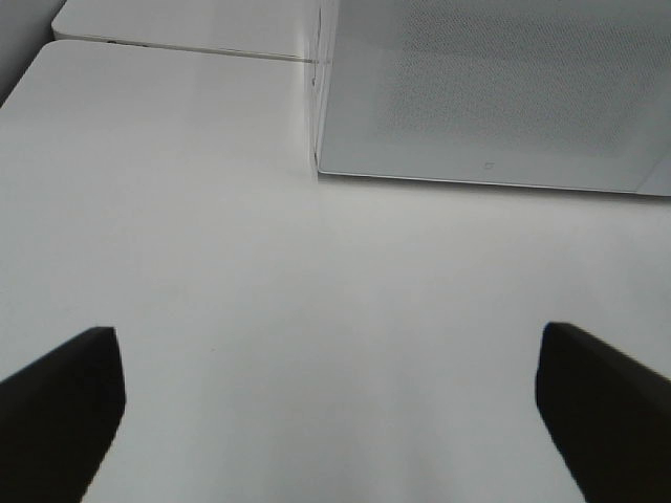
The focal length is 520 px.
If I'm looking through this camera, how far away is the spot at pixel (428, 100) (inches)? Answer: 18.0 in
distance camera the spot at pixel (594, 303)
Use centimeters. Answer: 45.0 cm
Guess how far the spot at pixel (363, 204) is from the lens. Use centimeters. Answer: 50.8 cm
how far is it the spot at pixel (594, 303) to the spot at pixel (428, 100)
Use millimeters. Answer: 228 mm
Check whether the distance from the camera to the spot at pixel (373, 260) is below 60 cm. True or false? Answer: true
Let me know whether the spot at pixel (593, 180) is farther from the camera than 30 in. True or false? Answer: false
